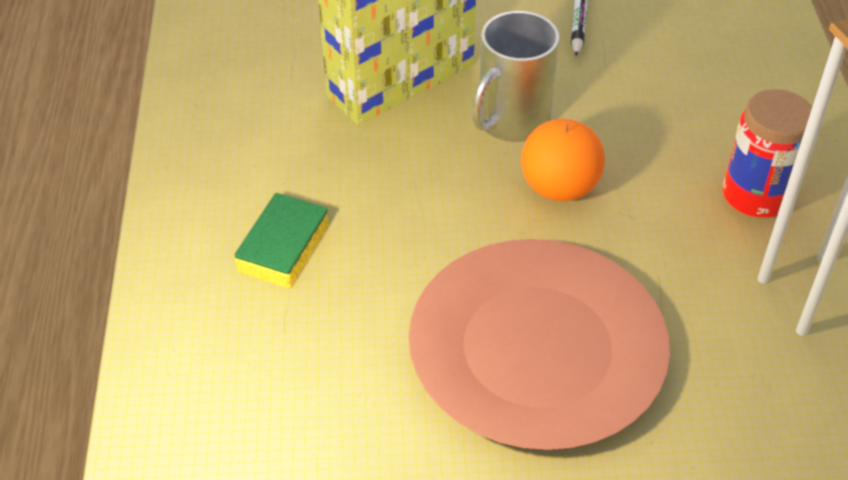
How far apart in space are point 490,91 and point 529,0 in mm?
245

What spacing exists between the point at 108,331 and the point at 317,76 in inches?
15.72

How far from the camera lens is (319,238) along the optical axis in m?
1.203

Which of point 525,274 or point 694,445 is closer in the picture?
point 694,445

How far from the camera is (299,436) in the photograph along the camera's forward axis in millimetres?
1059

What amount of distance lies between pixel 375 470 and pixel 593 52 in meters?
0.597

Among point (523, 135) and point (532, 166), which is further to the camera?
point (523, 135)

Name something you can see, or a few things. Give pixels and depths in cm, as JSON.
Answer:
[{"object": "mug", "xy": [515, 81], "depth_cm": 123.6}, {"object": "jar", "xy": [765, 152], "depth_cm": 115.5}]

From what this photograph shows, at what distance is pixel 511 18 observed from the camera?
126.9 centimetres

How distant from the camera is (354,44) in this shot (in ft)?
4.044

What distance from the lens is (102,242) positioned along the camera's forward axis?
220.2 centimetres

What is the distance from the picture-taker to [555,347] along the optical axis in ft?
3.661

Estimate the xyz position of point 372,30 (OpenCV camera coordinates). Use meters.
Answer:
(-0.053, -0.214, 1.237)

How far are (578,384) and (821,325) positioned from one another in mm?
244

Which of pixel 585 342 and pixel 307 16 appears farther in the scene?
pixel 307 16

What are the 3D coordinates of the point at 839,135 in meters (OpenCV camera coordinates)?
(0.447, -0.112, 1.305)

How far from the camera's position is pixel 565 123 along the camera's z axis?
1.208 meters

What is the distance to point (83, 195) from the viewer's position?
2.280 metres
